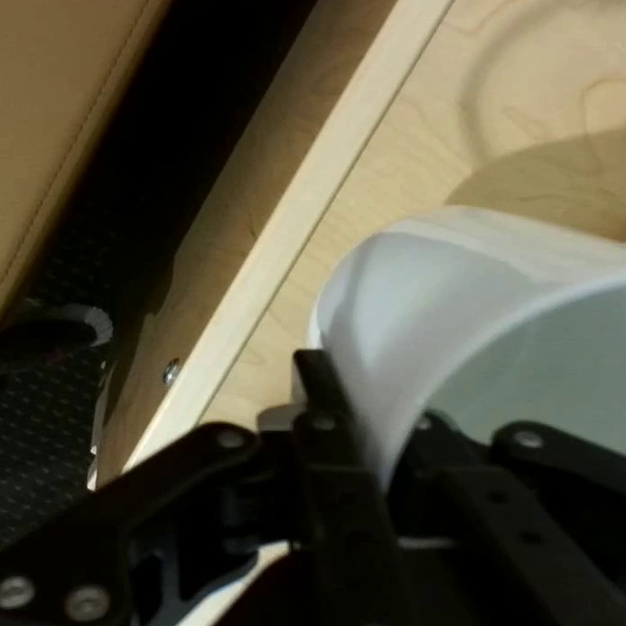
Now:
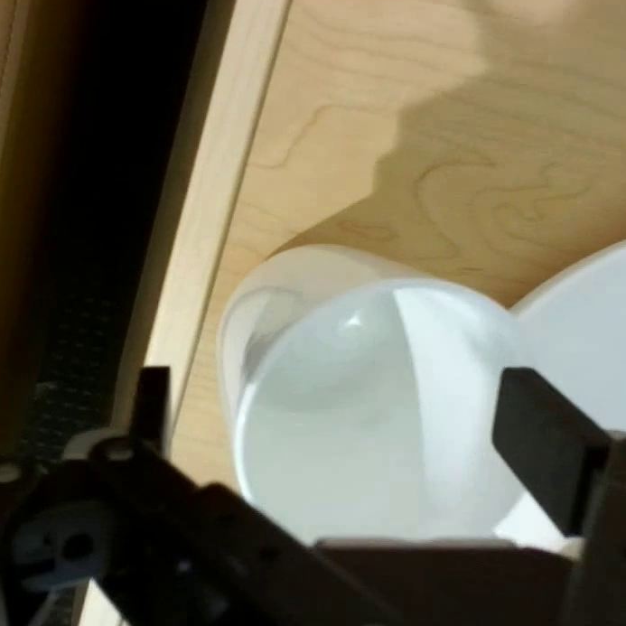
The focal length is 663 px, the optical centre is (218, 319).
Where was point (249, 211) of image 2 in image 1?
[428, 71]
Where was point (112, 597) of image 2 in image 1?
on the gripper
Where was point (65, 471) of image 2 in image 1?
on the gripper
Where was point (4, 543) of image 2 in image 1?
on the gripper
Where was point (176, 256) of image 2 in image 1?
[347, 95]
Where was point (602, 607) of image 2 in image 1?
on the gripper
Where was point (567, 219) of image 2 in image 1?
out of view
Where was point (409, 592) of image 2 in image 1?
on the gripper
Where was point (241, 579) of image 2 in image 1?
on the gripper
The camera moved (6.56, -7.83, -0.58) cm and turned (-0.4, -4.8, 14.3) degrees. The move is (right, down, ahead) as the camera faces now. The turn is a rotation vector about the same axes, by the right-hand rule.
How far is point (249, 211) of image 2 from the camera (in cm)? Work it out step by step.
In image 1: (428, 71)
Lens distortion: small
With the camera's turn undone = (428, 71) rotated by (0.4, 4.8, -14.3) degrees = (420, 6)
Parallax in y = 6 - 211 = -205 px
Pixels from centre = 6 - 319 = -313 px
Depth = (focal length · move down - pixels from centre · move ahead) / parallax = (663 · (-7.83) - (-313) · (-0.58)) / (-205) = (-5191.29 - 181.54) / (-205) = -5372.83 / (-205) = 26.2 cm
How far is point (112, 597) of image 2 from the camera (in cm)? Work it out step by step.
In image 1: it moves with the camera, so can't triangulate
Depth ≈ 11.6 cm
